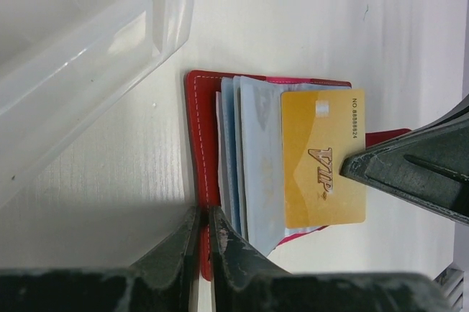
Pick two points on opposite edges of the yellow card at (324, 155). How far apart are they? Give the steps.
Actual size ≈ 8.3 cm
Endpoints: (322, 91), (327, 224)
Apparent size = √((327 − 322)² + (224 − 91)²) = 133 px
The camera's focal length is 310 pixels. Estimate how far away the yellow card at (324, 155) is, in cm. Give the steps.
Distance = focal length × actual size ÷ apparent size = 310 × 8.3 ÷ 133 = 19.3 cm
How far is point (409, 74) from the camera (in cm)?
33.8
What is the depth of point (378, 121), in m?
0.289
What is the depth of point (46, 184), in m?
0.108
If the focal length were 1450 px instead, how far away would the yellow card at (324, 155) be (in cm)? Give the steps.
Distance = focal length × actual size ÷ apparent size = 1450 × 8.3 ÷ 133 = 90.5 cm
